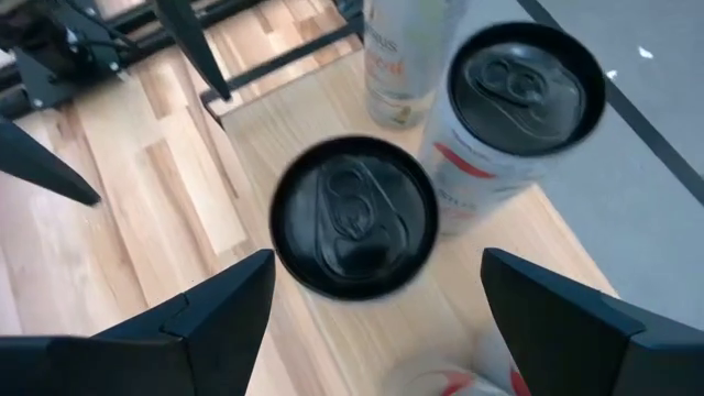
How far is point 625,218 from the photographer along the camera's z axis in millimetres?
1238

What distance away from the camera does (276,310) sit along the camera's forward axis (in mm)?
400

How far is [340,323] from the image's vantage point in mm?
253

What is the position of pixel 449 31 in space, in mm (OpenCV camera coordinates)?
(53, -90, 190)

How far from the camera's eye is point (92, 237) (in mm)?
434

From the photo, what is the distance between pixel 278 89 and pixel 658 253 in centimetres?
144.7

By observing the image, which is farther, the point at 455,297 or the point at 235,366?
the point at 455,297

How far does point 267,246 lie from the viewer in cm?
42.1

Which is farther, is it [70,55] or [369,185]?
[70,55]

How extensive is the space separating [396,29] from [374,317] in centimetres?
18.5

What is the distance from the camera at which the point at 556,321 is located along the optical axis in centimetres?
7.5

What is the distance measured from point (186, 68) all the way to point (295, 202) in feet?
1.541

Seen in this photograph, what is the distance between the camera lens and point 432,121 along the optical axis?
0.477ft

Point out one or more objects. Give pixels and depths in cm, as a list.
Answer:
- red-banded can [517, 99]: 12.3 cm
- black-topped can [354, 215]: 11.5 cm

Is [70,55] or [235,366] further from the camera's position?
[70,55]

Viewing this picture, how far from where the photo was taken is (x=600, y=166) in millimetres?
1296

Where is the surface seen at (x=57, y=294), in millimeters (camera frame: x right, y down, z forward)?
(-343, 110, 416)

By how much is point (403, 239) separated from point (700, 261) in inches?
62.61
